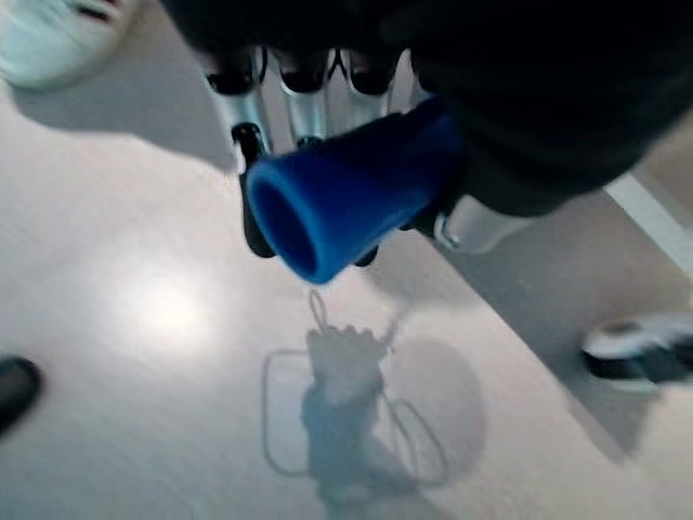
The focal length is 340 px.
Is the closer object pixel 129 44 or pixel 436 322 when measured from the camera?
pixel 436 322

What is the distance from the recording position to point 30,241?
0.344 meters

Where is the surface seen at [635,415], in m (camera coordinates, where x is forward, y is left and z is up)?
(0.432, -0.357, -0.175)

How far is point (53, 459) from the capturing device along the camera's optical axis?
0.290 m

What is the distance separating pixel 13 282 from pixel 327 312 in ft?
1.014

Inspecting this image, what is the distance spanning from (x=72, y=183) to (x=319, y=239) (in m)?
0.439

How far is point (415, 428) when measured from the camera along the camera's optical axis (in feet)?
1.206

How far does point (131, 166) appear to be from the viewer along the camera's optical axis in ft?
1.311

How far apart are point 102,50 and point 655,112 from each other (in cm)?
60.5

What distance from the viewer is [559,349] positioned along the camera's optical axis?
0.441 m

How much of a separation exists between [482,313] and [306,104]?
37.3 centimetres

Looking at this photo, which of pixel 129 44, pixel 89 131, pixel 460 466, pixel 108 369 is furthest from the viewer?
pixel 129 44

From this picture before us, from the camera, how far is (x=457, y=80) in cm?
6.2

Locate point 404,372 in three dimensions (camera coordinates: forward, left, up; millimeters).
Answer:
(386, -56, -107)

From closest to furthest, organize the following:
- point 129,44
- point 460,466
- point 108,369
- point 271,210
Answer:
point 271,210 < point 108,369 < point 460,466 < point 129,44

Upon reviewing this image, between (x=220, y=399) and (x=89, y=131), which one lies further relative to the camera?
(x=89, y=131)

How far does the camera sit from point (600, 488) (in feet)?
1.276

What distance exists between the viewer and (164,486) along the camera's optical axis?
30.2 centimetres

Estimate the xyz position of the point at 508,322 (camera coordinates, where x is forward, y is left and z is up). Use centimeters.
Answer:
(43.8, -19.8, -5.7)

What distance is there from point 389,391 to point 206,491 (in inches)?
7.78

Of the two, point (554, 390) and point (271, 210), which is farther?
point (554, 390)

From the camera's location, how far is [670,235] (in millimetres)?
346

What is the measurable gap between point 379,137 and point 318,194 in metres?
0.027
